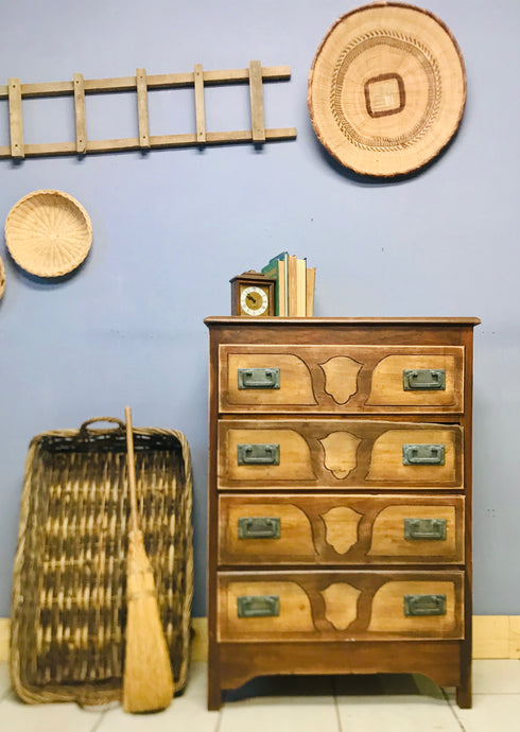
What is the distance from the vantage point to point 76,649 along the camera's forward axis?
197cm

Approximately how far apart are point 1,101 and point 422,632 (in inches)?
90.0

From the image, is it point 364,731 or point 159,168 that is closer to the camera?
point 364,731

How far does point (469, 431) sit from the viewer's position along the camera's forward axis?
70.2 inches

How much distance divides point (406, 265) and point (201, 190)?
79 cm

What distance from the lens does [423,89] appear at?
2.19m

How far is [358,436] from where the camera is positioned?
1.76m

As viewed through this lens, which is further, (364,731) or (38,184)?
(38,184)

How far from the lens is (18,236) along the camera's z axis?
7.32 feet

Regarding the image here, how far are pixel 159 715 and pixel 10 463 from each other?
1.02 metres

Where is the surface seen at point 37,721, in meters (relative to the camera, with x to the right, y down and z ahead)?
(-0.62, 1.00, 1.74)

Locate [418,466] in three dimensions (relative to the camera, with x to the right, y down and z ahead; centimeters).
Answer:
(45, 29, 177)

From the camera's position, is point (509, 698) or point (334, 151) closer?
point (509, 698)

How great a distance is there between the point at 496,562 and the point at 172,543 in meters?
1.14

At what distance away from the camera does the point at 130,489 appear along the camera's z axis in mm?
2049

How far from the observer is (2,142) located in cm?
228

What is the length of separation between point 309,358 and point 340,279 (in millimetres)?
578

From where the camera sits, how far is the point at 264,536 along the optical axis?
5.74ft

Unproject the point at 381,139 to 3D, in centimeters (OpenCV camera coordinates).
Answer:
(43, -80, 221)

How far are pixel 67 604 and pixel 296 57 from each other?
2.04 m

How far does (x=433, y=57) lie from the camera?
7.15ft
